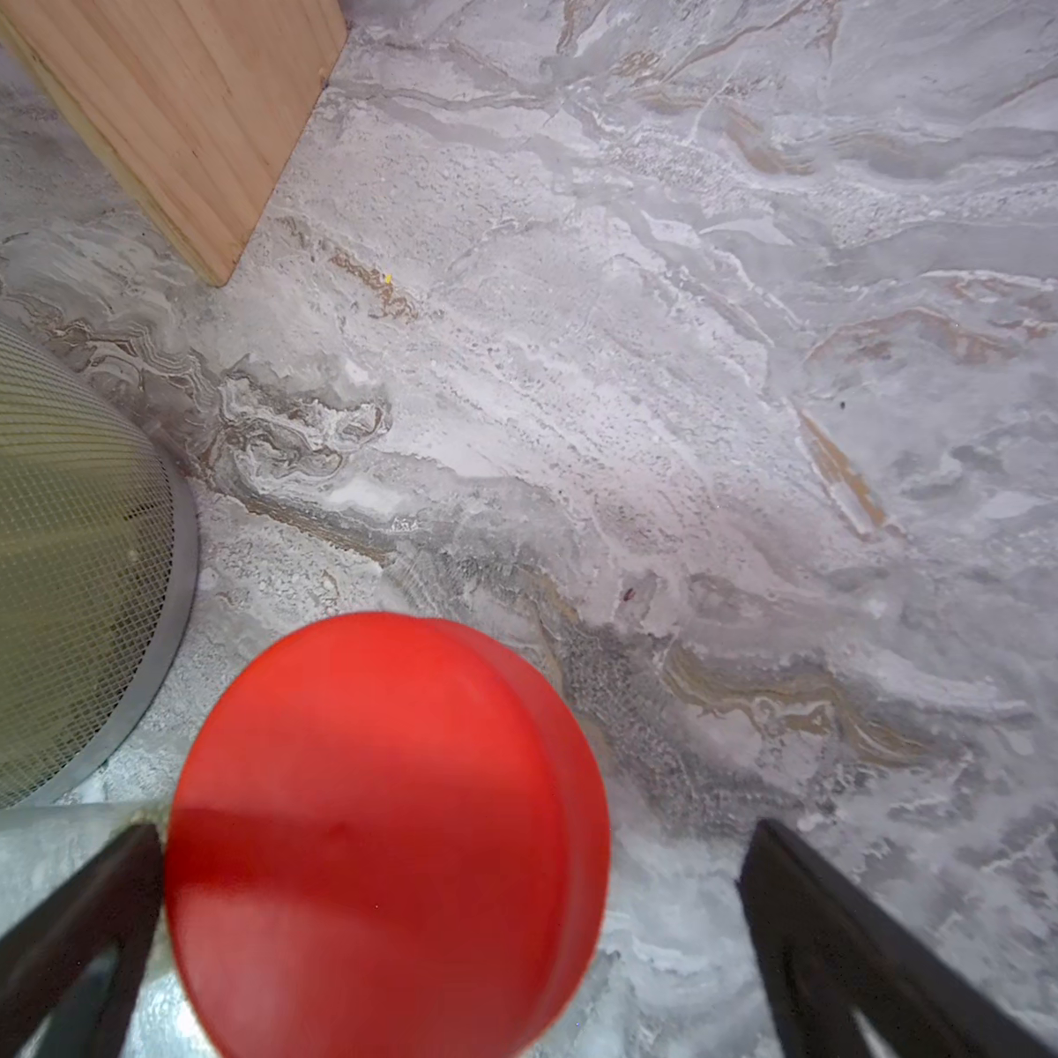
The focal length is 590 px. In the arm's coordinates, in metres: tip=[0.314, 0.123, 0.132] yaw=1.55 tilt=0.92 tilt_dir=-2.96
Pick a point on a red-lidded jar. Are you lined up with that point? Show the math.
Red-lidded jar: at (366, 732)
Going straight down, the gripper lands at: (448, 857)
Gap right in the image ≈ -0.009 m
Gap up in the image ≈ 0.017 m
Image right, in the arm's axes = (cos(yaw), sin(yaw)) = (cos(1.55), sin(1.55)) = (0.021, 1.000)
Image up, in the arm's axes = (-sin(yaw), cos(yaw)) = (-1.000, 0.021)
Move = gap right * image right + gap up * image up = -0.009 * (0.021, 1.000) + 0.017 * (-1.000, 0.021) = (-0.017, -0.009) m
New position = tip + move = (0.314, 0.123) + (-0.017, -0.009) = (0.297, 0.114) m
Distance to move = sqrt((-0.017)^2 + (-0.009)^2) = 0.019 m
Lined up (within 0.02 m)? 0.019 < 0.02, so yes
